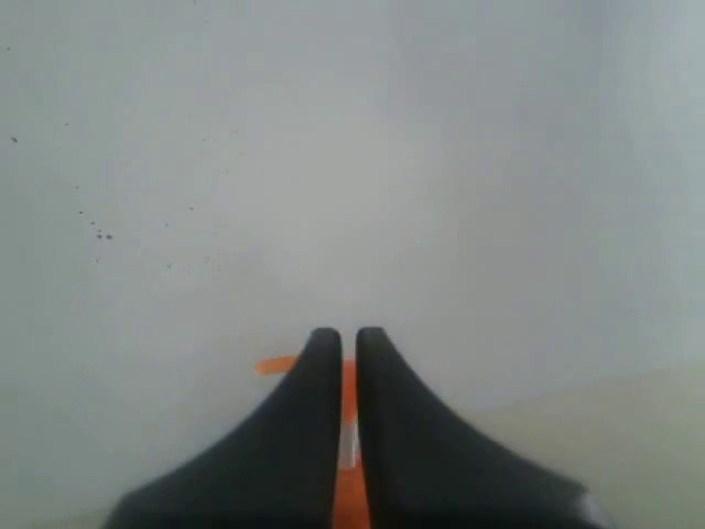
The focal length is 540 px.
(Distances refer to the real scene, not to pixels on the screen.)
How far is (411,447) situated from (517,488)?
15 millimetres

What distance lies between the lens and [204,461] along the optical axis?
0.06 metres

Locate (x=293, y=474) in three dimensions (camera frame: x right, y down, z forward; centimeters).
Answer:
(-0.6, 2.6, 6.0)

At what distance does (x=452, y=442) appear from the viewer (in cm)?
7.1

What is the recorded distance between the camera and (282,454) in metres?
0.07

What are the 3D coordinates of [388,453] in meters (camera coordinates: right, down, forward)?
(0.005, 0.027, 0.068)

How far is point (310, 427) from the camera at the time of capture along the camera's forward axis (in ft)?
0.24

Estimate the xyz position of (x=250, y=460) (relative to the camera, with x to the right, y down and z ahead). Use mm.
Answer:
(-12, 26, 64)

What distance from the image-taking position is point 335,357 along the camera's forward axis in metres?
0.10

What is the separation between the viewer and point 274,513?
51 mm

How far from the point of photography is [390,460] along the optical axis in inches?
2.62

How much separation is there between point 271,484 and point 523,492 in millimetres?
26

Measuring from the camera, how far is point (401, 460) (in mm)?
65

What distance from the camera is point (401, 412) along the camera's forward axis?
3.12 inches
